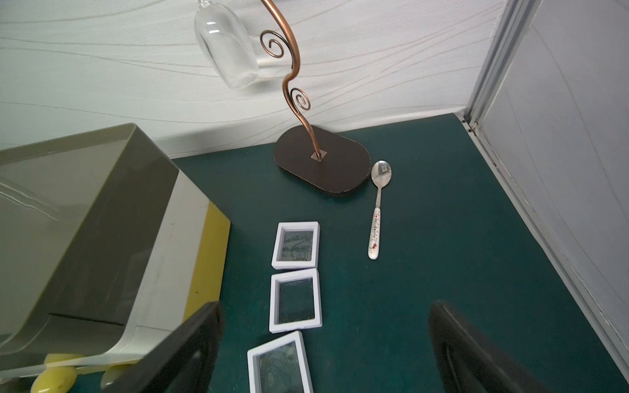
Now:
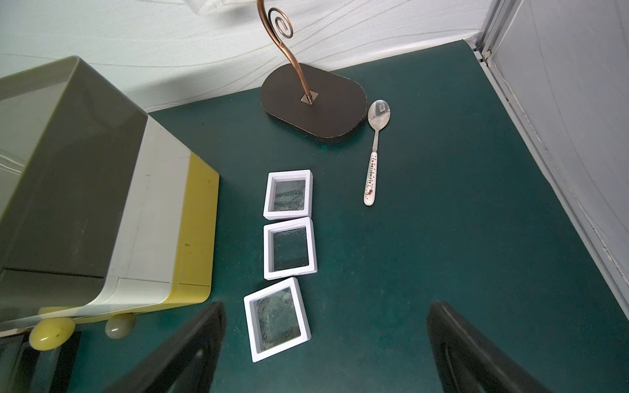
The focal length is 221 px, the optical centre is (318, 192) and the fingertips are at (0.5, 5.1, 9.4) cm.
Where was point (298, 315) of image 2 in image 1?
[302, 373]
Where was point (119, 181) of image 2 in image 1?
[149, 230]
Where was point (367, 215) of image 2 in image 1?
[371, 269]
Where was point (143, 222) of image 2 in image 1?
[163, 269]
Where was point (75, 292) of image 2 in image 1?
[99, 340]
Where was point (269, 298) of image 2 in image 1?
[272, 353]
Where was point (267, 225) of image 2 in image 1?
[275, 275]
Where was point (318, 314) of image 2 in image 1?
[322, 373]
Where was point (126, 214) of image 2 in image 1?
[151, 262]
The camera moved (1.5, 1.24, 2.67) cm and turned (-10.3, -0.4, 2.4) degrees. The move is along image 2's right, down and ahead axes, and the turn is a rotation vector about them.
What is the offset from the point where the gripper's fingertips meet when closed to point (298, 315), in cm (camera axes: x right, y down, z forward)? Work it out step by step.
Match in image 1: (302, 373)
Lens distortion: small
Without the rotation = (302, 373) rotated by (10.3, 0.4, -2.4) degrees = (311, 315)
Parallax in x = 311 - 298 = 13 px
Pixels from centre = 311 - 318 = -7 px
Depth = (focal length * move right - pixels from centre * move ahead) / parallax = (221 * 1.5 - (-7) * 2.67) / 13 = (331.5 - (-18.69)) / 13 = 350.19 / 13 = 26.9 cm
Right of the camera ~ -2.4 cm
Down from the camera ~ 14.0 cm
From the fingertips = (right, down, depth) - fingertips = (-2.4, 14.0, 26.9) - (0.5, 5.1, 9.4) = (-2.9, 8.9, 17.5) cm
Would the fingertips close on that exact spot? no
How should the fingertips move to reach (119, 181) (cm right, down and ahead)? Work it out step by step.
Match in image 1: (149, 230)
Lens distortion: small
Without the rotation = (149, 230) rotated by (10.3, 0.4, -2.4) degrees = (155, 197)
Parallax in x = 155 - 119 = 36 px
Pixels from centre = 155 - 318 = -163 px
Depth = (focal length * move right - pixels from centre * move ahead) / parallax = (221 * 1.5 - (-163) * 2.67) / 36 = (331.5 - (-435.21)) / 36 = 766.71 / 36 = 21.3 cm
Right of the camera = (x - centre x) * depth / focal length = (119 - 318) * 21.3 / 221 = -19.2 cm
Down from the camera = (y - centre y) * depth / focal length = (181 - 192) * 21.3 / 221 = -1.1 cm
From the fingertips = (right, down, depth) - fingertips = (-19.2, -1.1, 21.3) - (0.5, 5.1, 9.4) = (-19.7, -6.2, 11.9) cm
Would the fingertips close on that exact spot? no
